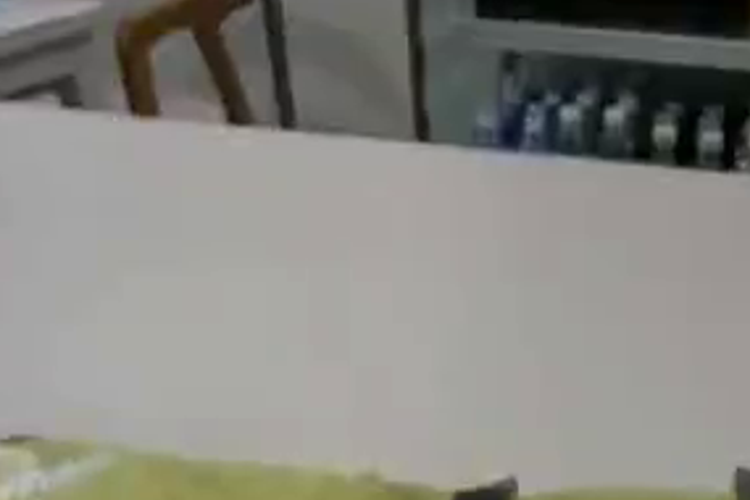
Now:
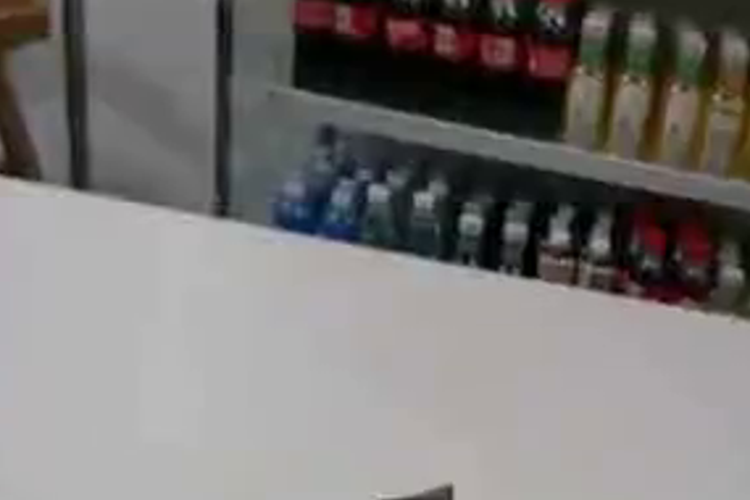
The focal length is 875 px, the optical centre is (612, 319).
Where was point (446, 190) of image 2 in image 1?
[636, 104]
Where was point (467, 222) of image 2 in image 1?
[660, 134]
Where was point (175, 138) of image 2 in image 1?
[371, 85]
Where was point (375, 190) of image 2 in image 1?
[565, 112]
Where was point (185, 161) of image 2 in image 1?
[384, 109]
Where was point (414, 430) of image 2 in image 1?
[667, 341]
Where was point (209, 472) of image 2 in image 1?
[477, 393]
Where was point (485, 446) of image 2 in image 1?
[743, 353]
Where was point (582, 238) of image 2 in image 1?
out of view
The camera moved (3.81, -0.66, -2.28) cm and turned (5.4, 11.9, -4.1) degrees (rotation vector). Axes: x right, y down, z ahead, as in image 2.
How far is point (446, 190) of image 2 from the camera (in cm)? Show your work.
Same point in image 1: (636, 104)
Lens distortion: small
With the camera's turn undone = (636, 104) rotated by (-5.4, -11.9, 4.1) degrees = (466, 183)
Parallax in x = 466 - 446 = 20 px
Pixels from centre = 466 - 612 = -146 px
Depth = (focal length · move right - pixels from centre · move ahead) / parallax = (875 · 3.81 - (-146) · (-2.28)) / 20 = (3333.75 - 332.88) / 20 = 3000.87 / 20 = 150.0 cm
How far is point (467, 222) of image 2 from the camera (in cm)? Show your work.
Same point in image 1: (660, 134)
Lens distortion: small
With the camera's turn undone = (660, 134) rotated by (-5.4, -11.9, 4.1) degrees = (488, 215)
Parallax in x = 488 - 467 = 21 px
Pixels from centre = 488 - 612 = -124 px
Depth = (focal length · move right - pixels from centre · move ahead) / parallax = (875 · 3.81 - (-124) · (-2.28)) / 21 = (3333.75 - 282.72) / 21 = 3051.03 / 21 = 145.3 cm
